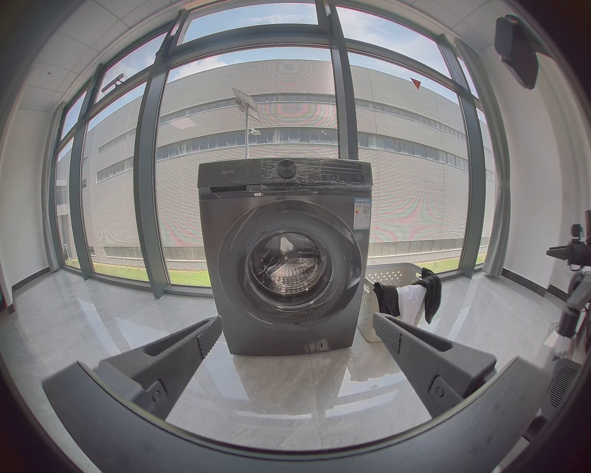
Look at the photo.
The spot at pixel (162,262) is how far from the camera?

114.0 centimetres.

The spot at pixel (434,176) is how far from the camera?

107.0 centimetres.

The spot at pixel (392,182) is how far from the camera?

106.4 centimetres.

